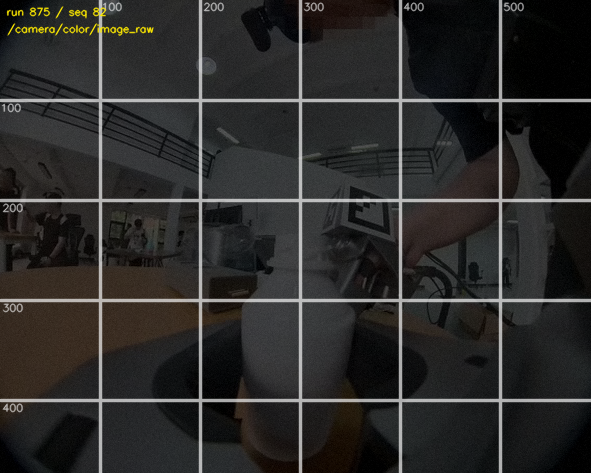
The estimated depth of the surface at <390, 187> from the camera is 13.7 feet.
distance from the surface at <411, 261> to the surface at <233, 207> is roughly 13.1 feet
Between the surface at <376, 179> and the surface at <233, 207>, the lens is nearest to the surface at <233, 207>.
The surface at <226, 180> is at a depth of 15.2 feet.
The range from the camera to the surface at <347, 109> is 17.9 feet.
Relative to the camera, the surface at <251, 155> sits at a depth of 14.1 feet.
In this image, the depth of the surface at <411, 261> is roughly 0.7 feet.
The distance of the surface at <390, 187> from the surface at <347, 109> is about 13.6 feet.
